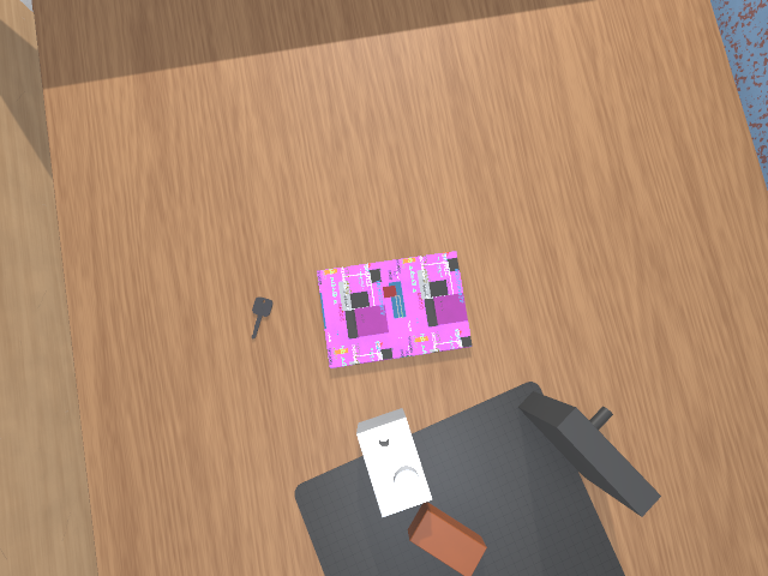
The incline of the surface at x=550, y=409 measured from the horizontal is 90°.
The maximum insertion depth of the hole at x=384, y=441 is 2.5 centimetres.
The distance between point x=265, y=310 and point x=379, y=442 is 22.5 centimetres.
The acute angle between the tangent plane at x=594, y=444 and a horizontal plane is 0°.
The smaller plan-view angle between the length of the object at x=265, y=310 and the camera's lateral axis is 75°.
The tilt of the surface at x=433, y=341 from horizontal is 0°.
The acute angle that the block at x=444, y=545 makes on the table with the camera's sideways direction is 32°.
